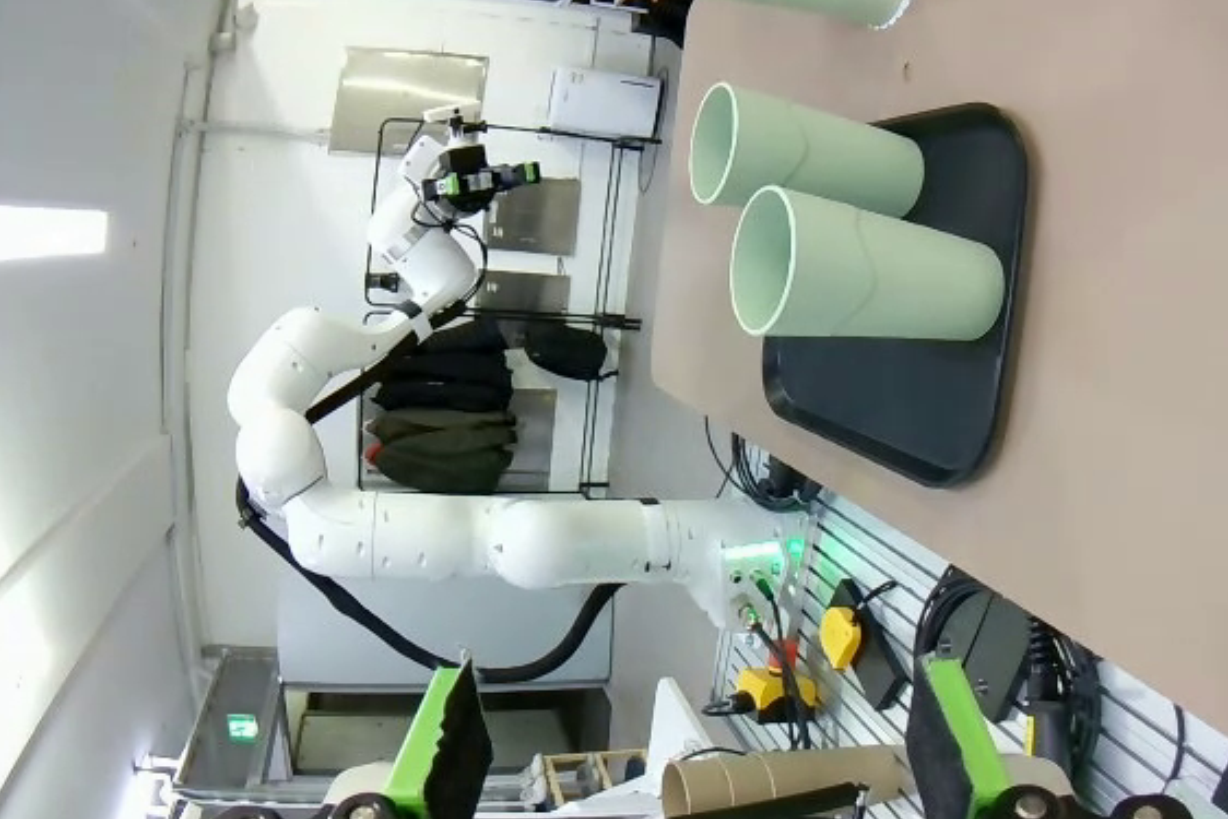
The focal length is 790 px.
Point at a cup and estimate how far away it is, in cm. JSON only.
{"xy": [820, 269], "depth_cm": 41.5}
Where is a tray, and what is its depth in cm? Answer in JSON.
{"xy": [907, 402], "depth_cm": 57.5}
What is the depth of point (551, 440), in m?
4.473
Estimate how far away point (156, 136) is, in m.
3.186
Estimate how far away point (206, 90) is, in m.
3.618
